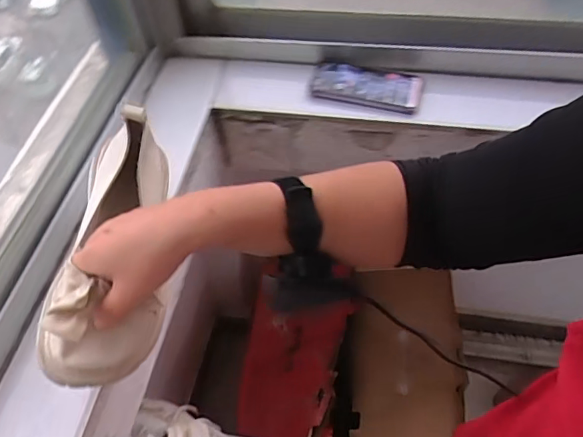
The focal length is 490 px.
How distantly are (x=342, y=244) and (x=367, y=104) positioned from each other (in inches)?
13.61

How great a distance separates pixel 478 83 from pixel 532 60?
7.3cm

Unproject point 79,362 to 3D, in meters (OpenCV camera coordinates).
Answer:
(-0.173, 0.117, 0.400)

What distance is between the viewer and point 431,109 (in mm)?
762

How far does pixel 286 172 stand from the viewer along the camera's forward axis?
2.643ft

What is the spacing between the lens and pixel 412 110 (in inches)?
26.95

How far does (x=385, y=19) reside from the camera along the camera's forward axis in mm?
698

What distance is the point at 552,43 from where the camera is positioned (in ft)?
2.152

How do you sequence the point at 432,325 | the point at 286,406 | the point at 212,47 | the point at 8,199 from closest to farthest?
the point at 8,199, the point at 212,47, the point at 286,406, the point at 432,325

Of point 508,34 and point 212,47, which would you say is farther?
point 212,47

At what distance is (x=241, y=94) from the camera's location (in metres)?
0.818

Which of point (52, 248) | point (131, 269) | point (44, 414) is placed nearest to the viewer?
point (131, 269)

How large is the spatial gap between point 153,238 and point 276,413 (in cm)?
73.9

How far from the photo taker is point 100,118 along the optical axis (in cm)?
67.5

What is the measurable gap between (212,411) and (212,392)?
5.2cm

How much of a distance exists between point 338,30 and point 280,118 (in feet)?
0.506

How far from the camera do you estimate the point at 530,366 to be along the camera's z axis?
54.70 inches

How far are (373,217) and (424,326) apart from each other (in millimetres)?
857

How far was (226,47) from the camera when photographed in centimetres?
76.4

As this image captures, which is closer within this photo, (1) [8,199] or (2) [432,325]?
(1) [8,199]

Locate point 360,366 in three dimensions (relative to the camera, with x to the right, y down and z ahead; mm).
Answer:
(157, 338, 1123)

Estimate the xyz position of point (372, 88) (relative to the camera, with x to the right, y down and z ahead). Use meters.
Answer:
(0.118, -0.187, 0.709)

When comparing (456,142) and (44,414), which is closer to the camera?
(44,414)
